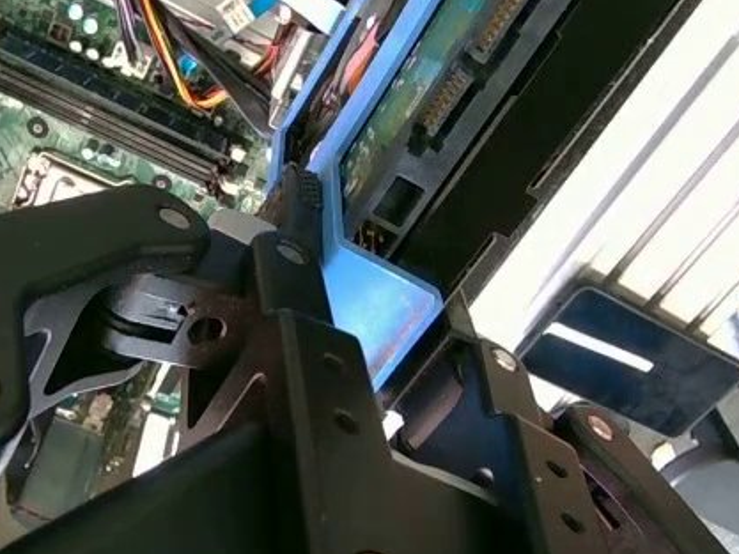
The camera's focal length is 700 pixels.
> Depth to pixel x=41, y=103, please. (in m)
about 0.369 m
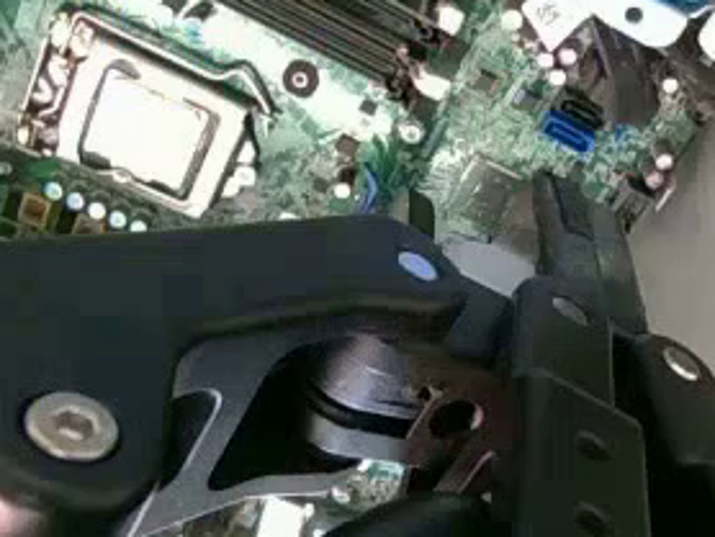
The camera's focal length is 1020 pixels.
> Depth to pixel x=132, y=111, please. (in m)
about 0.334 m
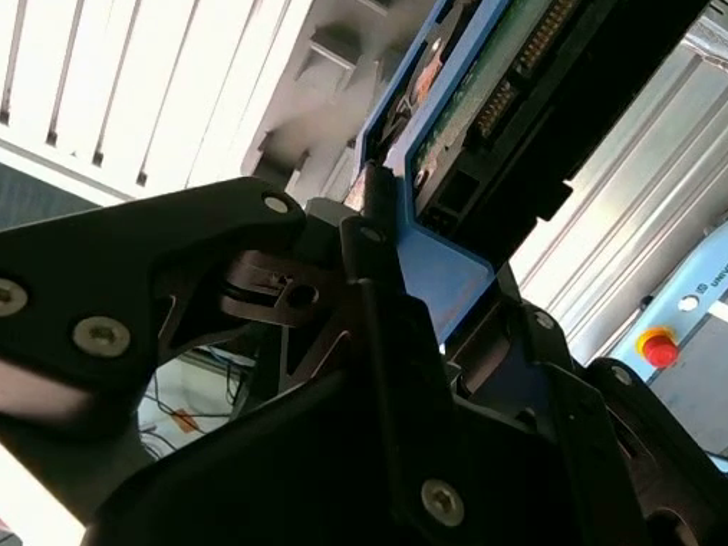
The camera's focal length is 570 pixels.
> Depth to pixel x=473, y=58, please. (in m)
about 0.139 m
